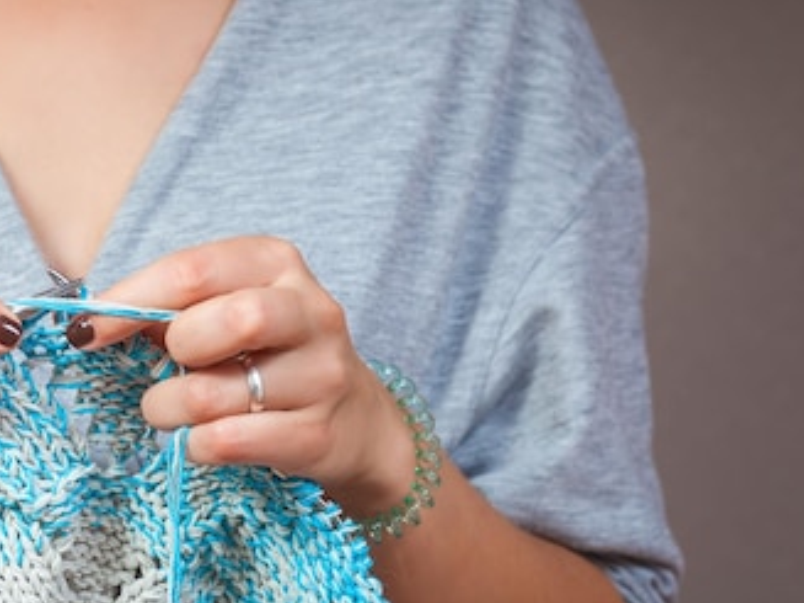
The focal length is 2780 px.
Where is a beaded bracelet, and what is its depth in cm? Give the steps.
Pixel: (424, 456)
Edges: (399, 535), (411, 382)
Size in pixels = sqrt((411 - 399)^2 + (535 - 382)^2) = 153 px
Real size ≈ 5.8 cm
Distance = focal length * real size / size in pixels = 2780 * 5.8 / 153 = 105.4 cm
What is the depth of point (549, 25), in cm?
124.3
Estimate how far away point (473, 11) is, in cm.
123.3
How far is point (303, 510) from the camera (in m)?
1.02
